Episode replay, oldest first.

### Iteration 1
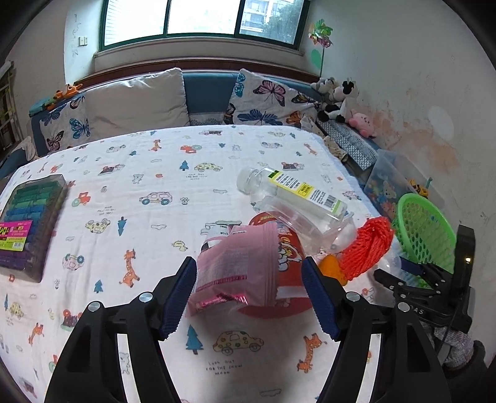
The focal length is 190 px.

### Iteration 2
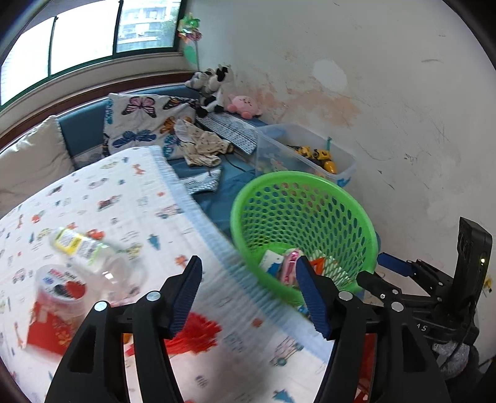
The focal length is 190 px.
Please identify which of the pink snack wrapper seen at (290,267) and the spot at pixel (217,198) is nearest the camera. The closer one is the pink snack wrapper seen at (290,267).
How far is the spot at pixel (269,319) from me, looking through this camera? 217 mm from the camera.
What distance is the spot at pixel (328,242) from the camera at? 433 mm, roughly.
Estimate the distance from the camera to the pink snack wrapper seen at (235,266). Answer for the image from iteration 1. The depth is 121 mm.
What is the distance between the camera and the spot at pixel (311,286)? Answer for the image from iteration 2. Roughly 89 mm from the viewpoint.
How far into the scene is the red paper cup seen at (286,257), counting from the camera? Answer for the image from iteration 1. It's roughly 158 mm from the lens.
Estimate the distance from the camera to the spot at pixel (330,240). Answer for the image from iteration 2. Maybe 421 mm.
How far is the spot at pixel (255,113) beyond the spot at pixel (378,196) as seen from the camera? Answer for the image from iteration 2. About 302 mm further away.
